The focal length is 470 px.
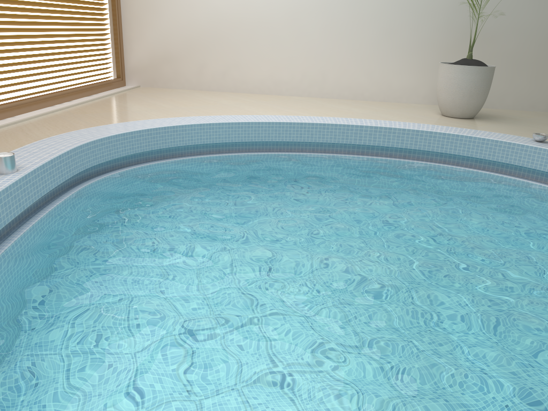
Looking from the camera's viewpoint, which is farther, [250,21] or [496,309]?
[250,21]

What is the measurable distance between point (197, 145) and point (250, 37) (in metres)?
2.95

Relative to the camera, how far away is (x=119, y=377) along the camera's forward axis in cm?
176

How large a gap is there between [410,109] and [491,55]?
144cm

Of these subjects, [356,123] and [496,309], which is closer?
[496,309]

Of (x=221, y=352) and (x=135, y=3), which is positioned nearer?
(x=221, y=352)

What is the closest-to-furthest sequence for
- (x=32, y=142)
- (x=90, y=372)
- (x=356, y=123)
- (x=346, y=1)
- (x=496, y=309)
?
1. (x=90, y=372)
2. (x=496, y=309)
3. (x=32, y=142)
4. (x=356, y=123)
5. (x=346, y=1)

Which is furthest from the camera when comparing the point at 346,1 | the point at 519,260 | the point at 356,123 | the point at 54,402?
the point at 346,1

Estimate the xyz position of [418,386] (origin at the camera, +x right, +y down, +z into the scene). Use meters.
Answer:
(0.54, 0.68, 1.78)

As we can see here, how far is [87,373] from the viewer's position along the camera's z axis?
1.77m

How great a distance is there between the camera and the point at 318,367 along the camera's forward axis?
6.09 feet

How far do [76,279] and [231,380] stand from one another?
42.6 inches

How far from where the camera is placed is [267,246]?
2846 mm

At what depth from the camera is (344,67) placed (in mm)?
6955

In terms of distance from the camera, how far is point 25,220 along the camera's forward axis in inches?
120

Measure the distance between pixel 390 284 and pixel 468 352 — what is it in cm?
58

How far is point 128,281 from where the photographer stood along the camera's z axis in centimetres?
240

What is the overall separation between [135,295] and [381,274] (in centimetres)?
130

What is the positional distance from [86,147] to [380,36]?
470 centimetres

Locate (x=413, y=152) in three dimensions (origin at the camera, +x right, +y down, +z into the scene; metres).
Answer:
(1.45, -0.55, 4.94)

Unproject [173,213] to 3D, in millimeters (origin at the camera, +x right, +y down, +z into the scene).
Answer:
(-691, 57, 3269)

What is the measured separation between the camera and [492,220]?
3419mm

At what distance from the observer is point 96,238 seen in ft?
9.33
